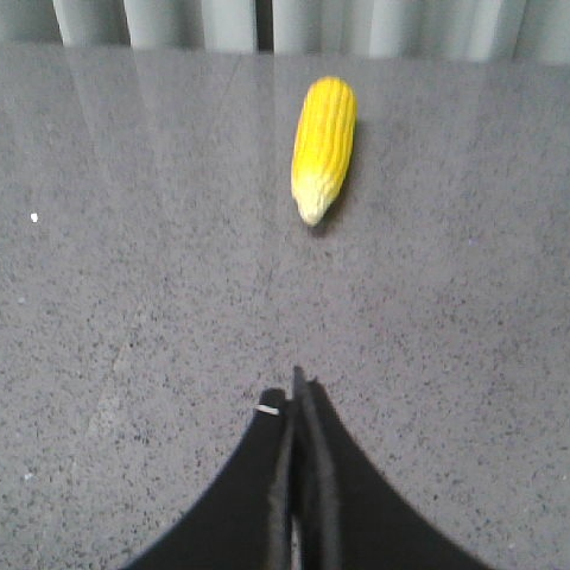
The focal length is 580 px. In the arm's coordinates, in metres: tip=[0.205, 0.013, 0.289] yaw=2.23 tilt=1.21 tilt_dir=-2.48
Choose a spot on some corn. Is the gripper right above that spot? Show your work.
Corn: at (329, 112)
Going straight down, the gripper lands: below the picture
Error right in the picture ≈ 0.030 m
Error up in the picture ≈ 0.384 m
Picture right, in the arm's axes = (cos(yaw), sin(yaw)) = (cos(2.23), sin(2.23)) = (-0.612, 0.790)
Picture up, in the arm's axes = (-sin(yaw), cos(yaw)) = (-0.790, -0.612)
Move = error right × picture right + error up × picture up = 0.030 × (-0.612, 0.790) + 0.384 × (-0.790, -0.612) = (-0.322, -0.211) m
Goal = tip + move = (0.205, 0.013) + (-0.322, -0.211) = (-0.117, -0.198) m
Length of the move = √((-0.322)² + (-0.211)²) = 0.385 m
Lined up (within 0.02 m)? 0.385 ≥ 0.02, so no
